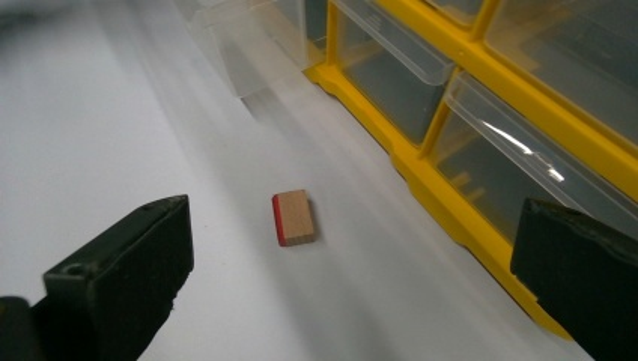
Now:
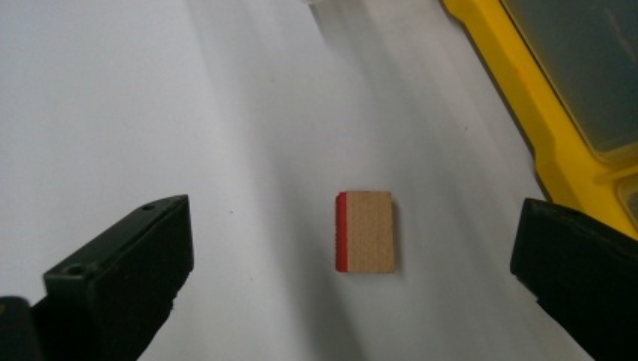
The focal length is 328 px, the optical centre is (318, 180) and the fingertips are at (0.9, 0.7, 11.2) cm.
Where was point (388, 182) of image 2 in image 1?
[306, 189]
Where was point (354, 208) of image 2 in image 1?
[283, 202]
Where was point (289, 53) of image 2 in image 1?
[233, 129]
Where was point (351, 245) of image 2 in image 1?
[284, 224]
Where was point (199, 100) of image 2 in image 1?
[176, 163]
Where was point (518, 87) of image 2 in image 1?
[368, 120]
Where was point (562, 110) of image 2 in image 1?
[391, 126]
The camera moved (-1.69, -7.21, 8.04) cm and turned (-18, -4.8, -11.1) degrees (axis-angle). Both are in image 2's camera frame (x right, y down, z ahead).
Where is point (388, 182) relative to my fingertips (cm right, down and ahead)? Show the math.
Same point in image 1: (306, 189)
Lens distortion: small
Corrected for the turn = (306, 189) rotated by (18, 4.8, 11.1) degrees = (342, 84)
Parallax in y = 84 − 182 = -98 px
Pixels from centre = 84 − 180 = -96 px
Depth = (focal length × move down − pixels from centre × move ahead) / parallax = (328 × (-7.21) − (-96) × 8.04) / (-98) = (-2364.88 − (-771.84)) / (-98) = -1593.04 / (-98) = 16.3 cm
Right of the camera = (x − centre x) × depth / focal length = (388 − 318) × 16.3 / 328 = 3.5 cm
Down from the camera = (y − centre y) × depth / focal length = (182 − 180) × 16.3 / 328 = 0.1 cm
From the fingertips = (right, down, depth) − fingertips = (3.5, 0.1, 16.3) − (0.9, 0.7, 11.2) = (2.6, -0.6, 5.1) cm
Between the fingers? no
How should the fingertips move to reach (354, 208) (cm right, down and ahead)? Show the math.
Same point in image 1: (283, 202)
Lens distortion: small
Corrected for the turn = (283, 202) rotated by (18, 4.8, 11.1) degrees = (317, 93)
Parallax in y = 93 − 208 = -115 px
Pixels from centre = 93 − 180 = -87 px
Depth = (focal length × move down − pixels from centre × move ahead) / parallax = (328 × (-7.21) − (-87) × 8.04) / (-115) = (-2364.88 − (-699.48)) / (-115) = -1665.4 / (-115) = 14.5 cm
Right of the camera = (x − centre x) × depth / focal length = (354 − 318) × 14.5 / 328 = 1.6 cm
Down from the camera = (y − centre y) × depth / focal length = (208 − 180) × 14.5 / 328 = 1.2 cm
From the fingertips = (right, down, depth) − fingertips = (1.6, 1.2, 14.5) − (0.9, 0.7, 11.2) = (0.7, 0.5, 3.3) cm
Between the fingers? no
